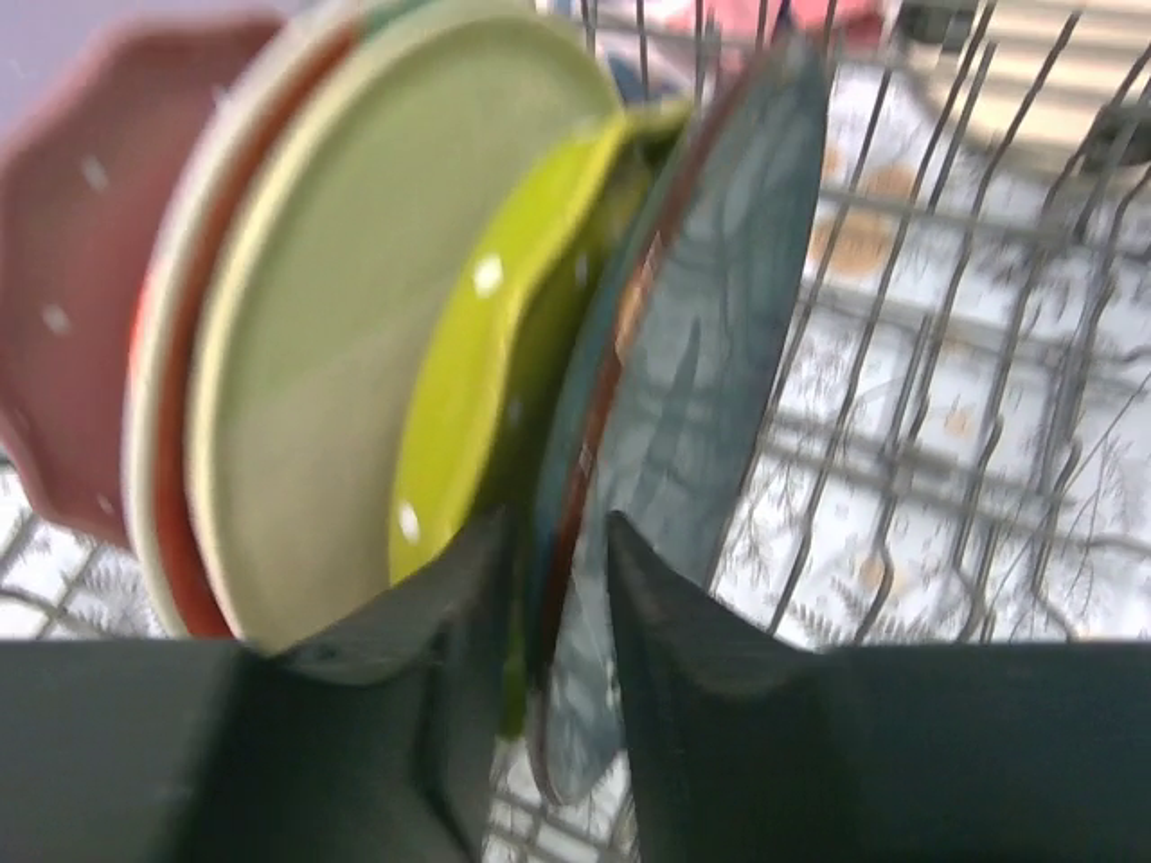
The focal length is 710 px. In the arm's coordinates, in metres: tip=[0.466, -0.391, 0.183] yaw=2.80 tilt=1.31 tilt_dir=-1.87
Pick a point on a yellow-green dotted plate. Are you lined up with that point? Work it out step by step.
Yellow-green dotted plate: at (509, 324)
Where the gripper would land if lowered vertically: (554, 523)
Offset right in the picture ~ -0.005 m
Offset up in the picture ~ 0.028 m
Picture right, in the arm's axes = (cos(yaw), sin(yaw)) = (cos(2.80), sin(2.80)) = (-0.942, 0.335)
Picture up, in the arm's axes = (-sin(yaw), cos(yaw)) = (-0.335, -0.942)
Move = offset right * picture right + offset up * picture up = -0.005 * (-0.942, 0.335) + 0.028 * (-0.335, -0.942) = (-0.005, -0.028) m
Target = tip + move = (0.466, -0.391) + (-0.005, -0.028) = (0.461, -0.419) m
Distance to move = sqrt((-0.005)**2 + (-0.028)**2) = 0.028 m
Lined up (within 0.02 m)? 0.028 >= 0.02, so no
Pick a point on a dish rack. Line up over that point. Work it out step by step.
Dish rack: at (948, 486)
Where the gripper would land if lowered vertically: (554, 523)
Offset right in the picture ~ 0.144 m
Offset up in the picture ~ 0.059 m
Picture right, in the arm's axes = (cos(yaw), sin(yaw)) = (cos(2.80), sin(2.80)) = (-0.942, 0.335)
Picture up, in the arm's axes = (-sin(yaw), cos(yaw)) = (-0.335, -0.942)
Move = offset right * picture right + offset up * picture up = 0.144 * (-0.942, 0.335) + 0.059 * (-0.335, -0.942) = (-0.155, -0.007) m
Target = tip + move = (0.466, -0.391) + (-0.155, -0.007) = (0.311, -0.398) m
Distance to move = sqrt((-0.155)**2 + (-0.007)**2) = 0.155 m
Already lined up (within 0.02 m)? 0.155 >= 0.02, so no
